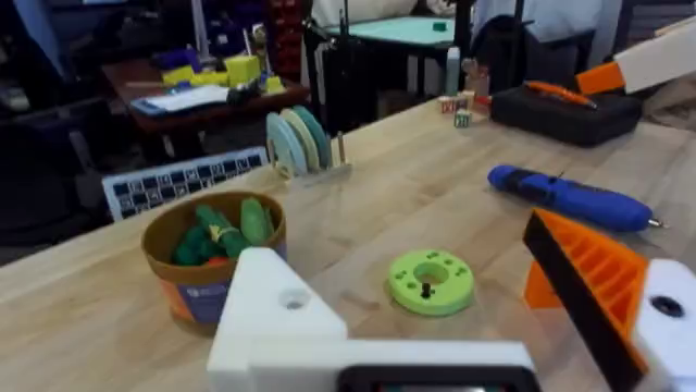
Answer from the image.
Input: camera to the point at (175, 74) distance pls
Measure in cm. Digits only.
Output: 178.6
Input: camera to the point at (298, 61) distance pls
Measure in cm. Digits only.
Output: 345.5
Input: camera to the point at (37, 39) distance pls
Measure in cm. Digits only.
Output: 266.3
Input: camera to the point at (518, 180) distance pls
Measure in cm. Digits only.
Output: 57.0
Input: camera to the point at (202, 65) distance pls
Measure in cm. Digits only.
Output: 187.6
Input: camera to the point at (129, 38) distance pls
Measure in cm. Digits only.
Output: 296.8
